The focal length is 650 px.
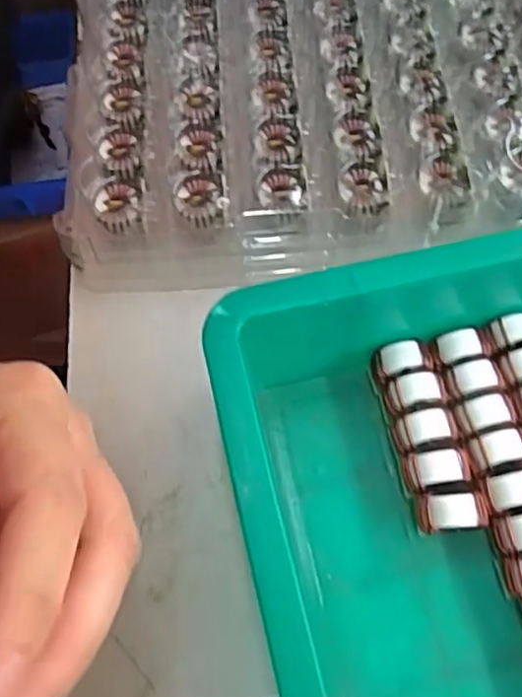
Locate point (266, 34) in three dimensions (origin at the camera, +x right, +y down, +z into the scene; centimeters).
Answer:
(0.3, -18.2, 35.1)

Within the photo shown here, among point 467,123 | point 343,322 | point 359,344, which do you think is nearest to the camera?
point 343,322

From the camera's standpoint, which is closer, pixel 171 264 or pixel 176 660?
pixel 176 660

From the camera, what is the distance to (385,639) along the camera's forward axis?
27.3cm

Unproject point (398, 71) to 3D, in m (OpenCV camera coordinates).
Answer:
(0.076, -0.153, 0.337)

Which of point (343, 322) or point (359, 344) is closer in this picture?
point (343, 322)

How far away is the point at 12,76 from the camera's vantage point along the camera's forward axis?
0.585 meters

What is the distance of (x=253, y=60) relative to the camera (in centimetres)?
34.3

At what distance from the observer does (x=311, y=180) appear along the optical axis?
0.313m

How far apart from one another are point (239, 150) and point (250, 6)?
10.9 centimetres

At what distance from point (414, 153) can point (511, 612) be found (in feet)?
0.679

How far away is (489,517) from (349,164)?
173 millimetres

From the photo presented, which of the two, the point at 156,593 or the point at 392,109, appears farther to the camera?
the point at 392,109

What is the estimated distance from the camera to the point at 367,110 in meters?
0.329

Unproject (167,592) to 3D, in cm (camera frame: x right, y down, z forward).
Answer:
(-3.8, 9.7, 28.6)

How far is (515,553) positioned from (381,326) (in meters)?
0.098

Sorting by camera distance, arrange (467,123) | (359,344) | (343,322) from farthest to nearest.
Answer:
(467,123) → (359,344) → (343,322)

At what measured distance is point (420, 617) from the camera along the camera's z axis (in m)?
0.275

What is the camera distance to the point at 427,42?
1.128ft

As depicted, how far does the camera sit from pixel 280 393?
30.7cm

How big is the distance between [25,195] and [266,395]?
16.55 inches

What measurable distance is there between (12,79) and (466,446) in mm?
537

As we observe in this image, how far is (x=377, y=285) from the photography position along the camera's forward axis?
241 mm
